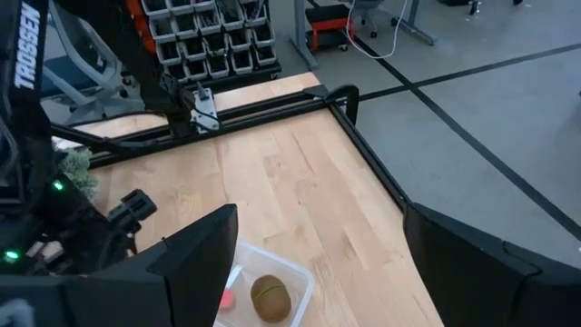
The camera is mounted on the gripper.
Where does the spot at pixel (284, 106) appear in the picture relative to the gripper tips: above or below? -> The spot at pixel (284, 106) appears above the gripper tips in the picture.
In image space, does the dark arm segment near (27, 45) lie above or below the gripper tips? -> The dark arm segment near (27, 45) appears above the gripper tips in the photo.
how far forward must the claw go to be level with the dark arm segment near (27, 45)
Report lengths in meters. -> The dark arm segment near (27, 45) is 0.250 m ahead.
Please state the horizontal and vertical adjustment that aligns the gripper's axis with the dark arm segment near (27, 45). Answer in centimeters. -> The in-plane displacement from the gripper axis to the dark arm segment near (27, 45) amounts to 30.1 cm to the left and 6.5 cm up.
